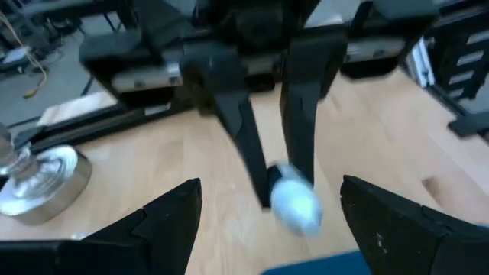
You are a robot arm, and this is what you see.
### My fingers vs the cap: how far apart, left to right?
0.6 cm to the right.

